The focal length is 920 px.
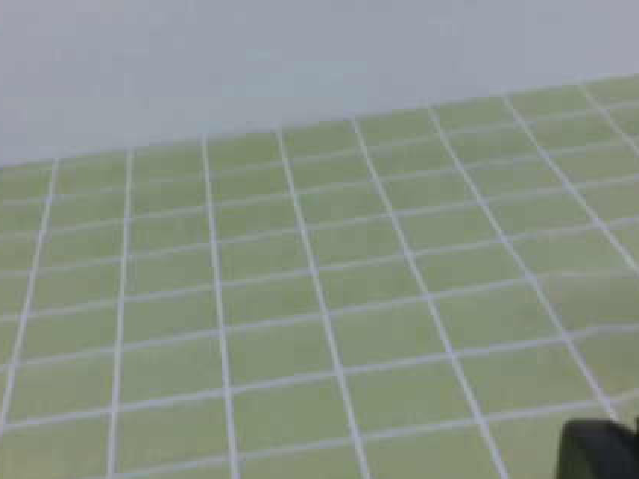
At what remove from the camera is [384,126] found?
55.2 cm

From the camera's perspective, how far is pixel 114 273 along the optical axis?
448 mm

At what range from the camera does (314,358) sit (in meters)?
0.388

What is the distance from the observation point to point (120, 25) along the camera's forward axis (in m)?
0.513

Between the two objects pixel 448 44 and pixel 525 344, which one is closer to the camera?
pixel 525 344

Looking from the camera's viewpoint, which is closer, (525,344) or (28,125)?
(525,344)

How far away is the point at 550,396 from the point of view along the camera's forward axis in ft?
1.186

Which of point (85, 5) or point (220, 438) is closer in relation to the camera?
point (220, 438)

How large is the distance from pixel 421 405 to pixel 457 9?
0.882 feet

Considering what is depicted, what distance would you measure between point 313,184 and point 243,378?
15.4 cm

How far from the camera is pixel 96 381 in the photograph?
1.260 ft

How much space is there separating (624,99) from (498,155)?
97mm

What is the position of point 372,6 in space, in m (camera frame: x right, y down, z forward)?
(0.030, -0.133, 0.532)

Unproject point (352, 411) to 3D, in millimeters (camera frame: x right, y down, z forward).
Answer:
(13, 68, 362)

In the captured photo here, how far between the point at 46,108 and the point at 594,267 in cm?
31.2

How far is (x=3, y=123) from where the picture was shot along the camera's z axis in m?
0.528

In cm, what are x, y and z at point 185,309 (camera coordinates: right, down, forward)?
(-6.1, 3.2, 42.0)

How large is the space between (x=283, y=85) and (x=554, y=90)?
0.543ft

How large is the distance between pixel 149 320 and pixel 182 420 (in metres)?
0.068

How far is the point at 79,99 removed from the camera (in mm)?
529

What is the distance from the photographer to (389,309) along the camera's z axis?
41.1cm
